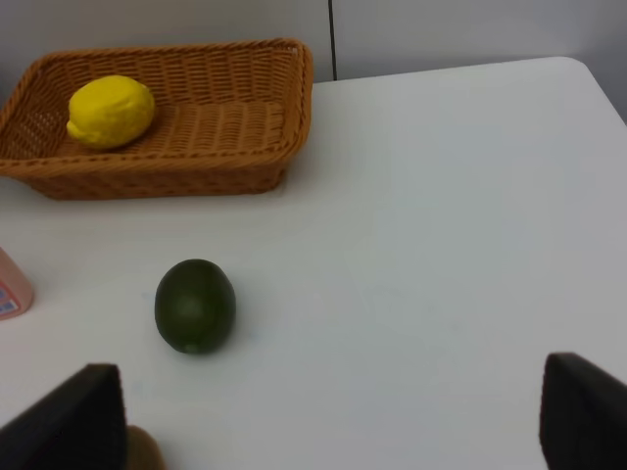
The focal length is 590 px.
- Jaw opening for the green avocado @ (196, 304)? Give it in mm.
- 57 millimetres
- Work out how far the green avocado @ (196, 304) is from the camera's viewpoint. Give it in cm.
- 41.0 centimetres
